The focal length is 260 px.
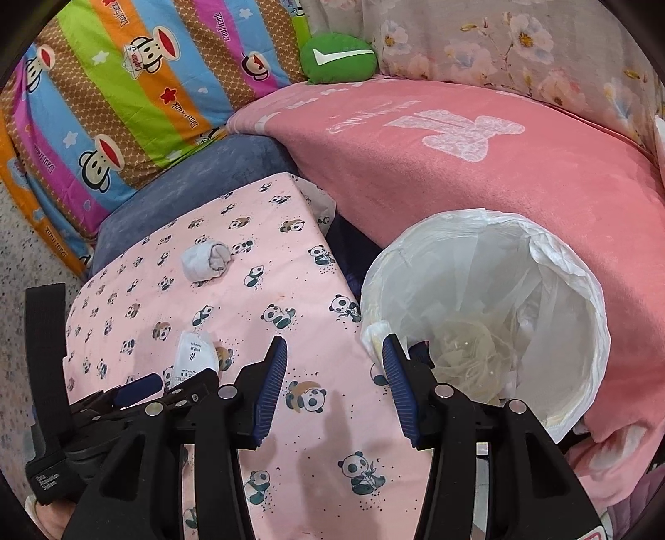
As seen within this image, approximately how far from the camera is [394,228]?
18.34 inches

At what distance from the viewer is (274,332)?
0.799 ft

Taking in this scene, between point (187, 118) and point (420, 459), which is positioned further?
point (187, 118)

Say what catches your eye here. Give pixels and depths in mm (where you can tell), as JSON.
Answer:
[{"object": "white plastic-lined round bin", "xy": [582, 286]}, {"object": "pink blanket", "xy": [477, 182], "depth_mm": 280}]

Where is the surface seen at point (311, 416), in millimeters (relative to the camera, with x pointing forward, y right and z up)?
(185, -18, -109)

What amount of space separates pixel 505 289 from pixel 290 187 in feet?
1.250

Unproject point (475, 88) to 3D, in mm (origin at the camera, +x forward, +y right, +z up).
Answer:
(597, 482, 652)

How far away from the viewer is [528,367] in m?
0.261

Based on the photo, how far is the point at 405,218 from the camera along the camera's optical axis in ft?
1.398

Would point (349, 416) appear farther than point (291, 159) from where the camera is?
No

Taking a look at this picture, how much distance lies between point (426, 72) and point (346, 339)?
1.124 metres

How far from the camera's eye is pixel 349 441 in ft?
0.546

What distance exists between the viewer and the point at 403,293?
301mm

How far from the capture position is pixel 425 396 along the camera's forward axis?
78 millimetres

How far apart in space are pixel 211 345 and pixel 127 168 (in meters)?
0.935

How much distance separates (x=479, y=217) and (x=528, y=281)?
106mm

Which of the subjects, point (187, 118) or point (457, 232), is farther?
point (187, 118)

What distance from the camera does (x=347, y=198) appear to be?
0.549 m
